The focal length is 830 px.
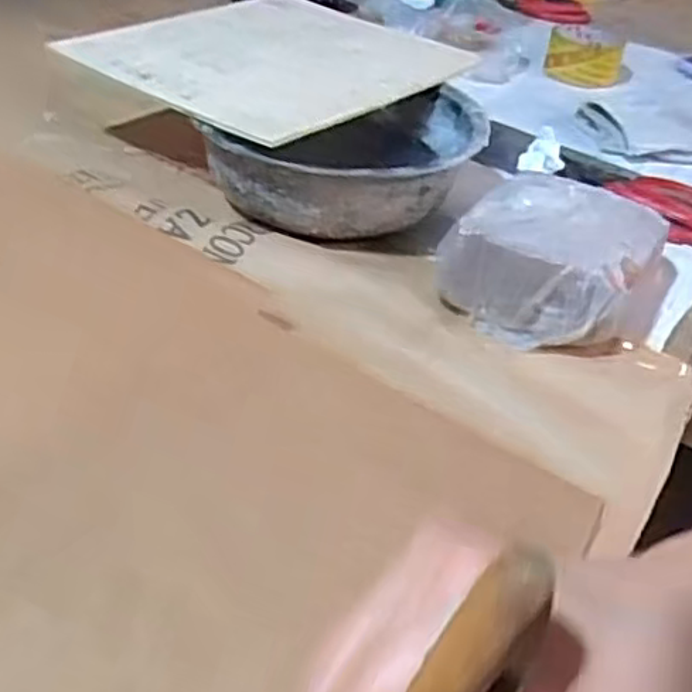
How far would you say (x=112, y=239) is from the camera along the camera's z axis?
0.484 m

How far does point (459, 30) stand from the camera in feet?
3.040

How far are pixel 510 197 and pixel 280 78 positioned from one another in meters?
0.209

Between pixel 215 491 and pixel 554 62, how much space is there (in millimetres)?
744

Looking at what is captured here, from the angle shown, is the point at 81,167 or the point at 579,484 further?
the point at 81,167

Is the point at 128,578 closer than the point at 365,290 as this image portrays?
Yes

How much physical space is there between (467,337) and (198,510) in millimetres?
213

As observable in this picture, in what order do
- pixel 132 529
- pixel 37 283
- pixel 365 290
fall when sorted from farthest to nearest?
pixel 365 290 → pixel 37 283 → pixel 132 529

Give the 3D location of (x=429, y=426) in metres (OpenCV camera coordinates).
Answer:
(0.044, 0.043, 0.441)

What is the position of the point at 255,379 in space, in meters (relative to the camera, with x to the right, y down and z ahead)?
(-0.049, 0.018, 0.444)

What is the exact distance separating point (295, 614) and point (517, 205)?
311 millimetres

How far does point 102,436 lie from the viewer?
1.295 ft

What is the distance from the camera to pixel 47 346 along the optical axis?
1.401 ft

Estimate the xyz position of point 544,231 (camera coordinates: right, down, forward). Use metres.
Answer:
(0.124, -0.072, 0.514)

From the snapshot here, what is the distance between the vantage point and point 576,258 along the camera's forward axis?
1.621 feet

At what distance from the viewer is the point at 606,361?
0.511m

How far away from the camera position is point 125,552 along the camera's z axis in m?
0.354

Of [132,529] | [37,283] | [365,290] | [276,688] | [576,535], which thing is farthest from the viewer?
[365,290]

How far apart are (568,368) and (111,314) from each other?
0.271m

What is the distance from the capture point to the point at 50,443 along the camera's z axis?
0.386m

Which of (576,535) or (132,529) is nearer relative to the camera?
(132,529)

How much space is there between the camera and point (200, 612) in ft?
1.119

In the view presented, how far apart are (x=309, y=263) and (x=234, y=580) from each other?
0.259 metres
